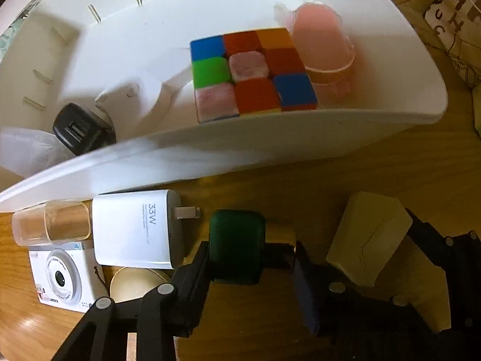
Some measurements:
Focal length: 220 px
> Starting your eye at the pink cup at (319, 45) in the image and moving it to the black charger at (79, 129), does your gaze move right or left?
left
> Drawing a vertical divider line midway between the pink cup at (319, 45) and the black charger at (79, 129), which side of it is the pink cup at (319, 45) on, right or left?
right
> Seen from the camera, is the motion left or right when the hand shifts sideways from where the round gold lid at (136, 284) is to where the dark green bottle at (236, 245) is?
right
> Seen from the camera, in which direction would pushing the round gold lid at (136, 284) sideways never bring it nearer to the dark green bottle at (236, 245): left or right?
left
